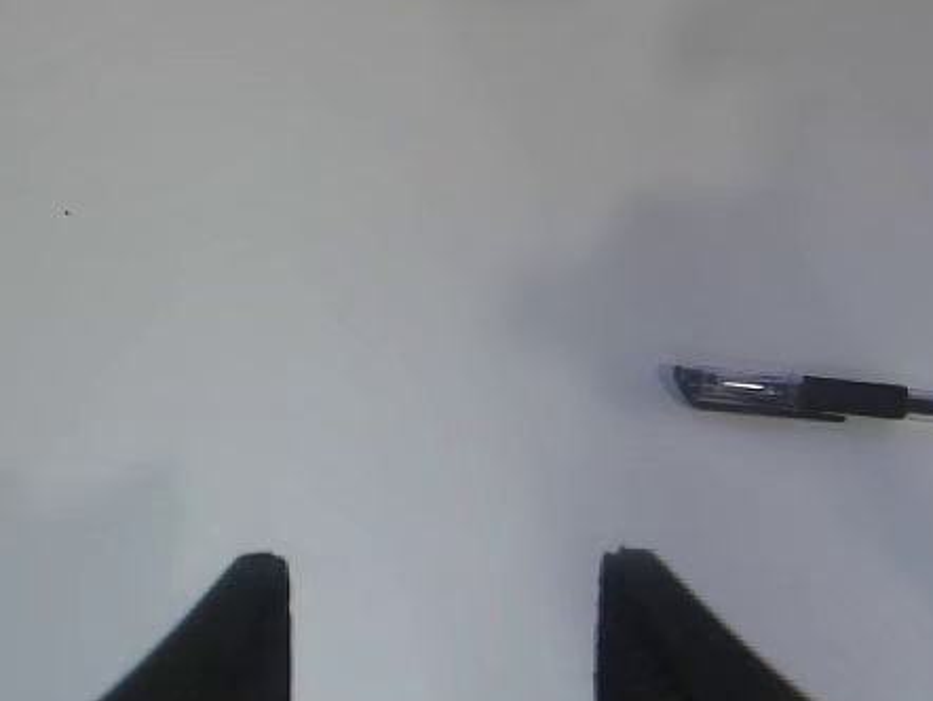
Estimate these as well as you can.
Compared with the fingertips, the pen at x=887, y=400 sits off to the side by 136 mm to the right.
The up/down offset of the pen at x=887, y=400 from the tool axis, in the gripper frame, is 54 mm down.
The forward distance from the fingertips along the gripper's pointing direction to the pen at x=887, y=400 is 188 mm.
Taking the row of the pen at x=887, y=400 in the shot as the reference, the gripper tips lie below it.
